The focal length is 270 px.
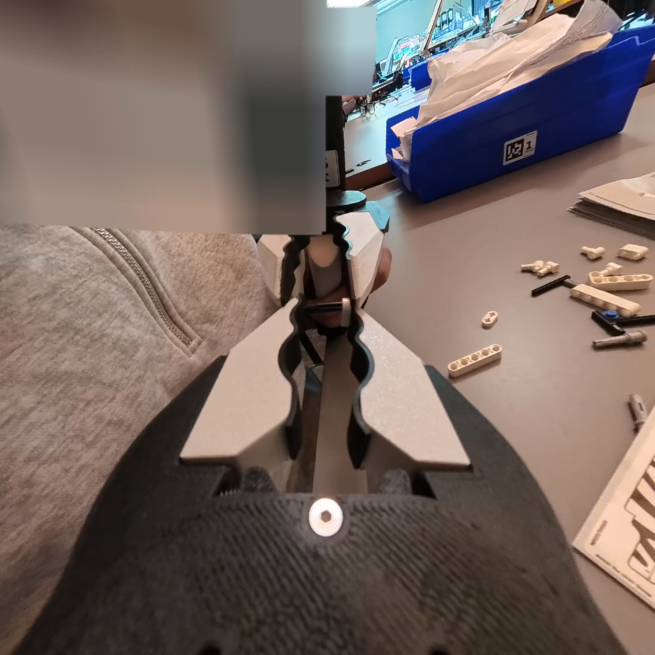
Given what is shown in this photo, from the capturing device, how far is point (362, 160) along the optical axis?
668mm

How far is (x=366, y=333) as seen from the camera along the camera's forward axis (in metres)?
0.107

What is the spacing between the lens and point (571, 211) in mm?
287

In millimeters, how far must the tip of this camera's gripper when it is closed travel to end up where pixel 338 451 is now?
106

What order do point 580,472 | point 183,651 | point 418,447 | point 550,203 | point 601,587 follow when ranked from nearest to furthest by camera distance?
point 183,651, point 418,447, point 601,587, point 580,472, point 550,203

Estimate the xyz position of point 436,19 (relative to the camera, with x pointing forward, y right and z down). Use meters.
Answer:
(1.643, 0.650, -1.838)

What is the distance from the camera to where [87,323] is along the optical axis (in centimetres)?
14.3

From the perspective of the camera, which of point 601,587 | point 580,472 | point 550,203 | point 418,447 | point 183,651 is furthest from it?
point 550,203

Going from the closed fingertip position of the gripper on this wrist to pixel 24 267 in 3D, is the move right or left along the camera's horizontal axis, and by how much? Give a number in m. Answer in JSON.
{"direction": "left", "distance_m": 0.142}

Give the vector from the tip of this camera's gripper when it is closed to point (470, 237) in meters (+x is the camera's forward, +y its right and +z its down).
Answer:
(0.167, 0.167, -0.090)

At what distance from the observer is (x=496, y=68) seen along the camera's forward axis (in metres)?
0.356

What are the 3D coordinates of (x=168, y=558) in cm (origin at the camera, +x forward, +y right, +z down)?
(4.5, -2.6, 3.8)

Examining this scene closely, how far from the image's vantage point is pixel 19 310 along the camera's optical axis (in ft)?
0.404

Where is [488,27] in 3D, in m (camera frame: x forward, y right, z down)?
(3.544, 2.070, -3.865)

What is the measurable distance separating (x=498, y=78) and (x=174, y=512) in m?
0.533

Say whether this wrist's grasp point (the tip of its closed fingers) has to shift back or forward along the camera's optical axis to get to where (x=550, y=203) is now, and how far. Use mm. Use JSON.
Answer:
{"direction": "forward", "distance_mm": 159}

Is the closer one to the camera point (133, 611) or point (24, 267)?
point (133, 611)

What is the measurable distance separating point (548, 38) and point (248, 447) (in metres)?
0.567

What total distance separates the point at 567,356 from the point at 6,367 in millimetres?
298

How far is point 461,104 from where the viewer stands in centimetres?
35.9

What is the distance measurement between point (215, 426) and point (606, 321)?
243 mm

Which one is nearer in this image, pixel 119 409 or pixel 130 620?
pixel 130 620

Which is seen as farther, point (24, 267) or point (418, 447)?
point (24, 267)

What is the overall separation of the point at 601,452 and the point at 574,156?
1.389 ft

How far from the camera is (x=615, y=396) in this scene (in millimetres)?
154

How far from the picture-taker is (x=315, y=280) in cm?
20.4

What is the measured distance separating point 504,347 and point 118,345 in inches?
9.90
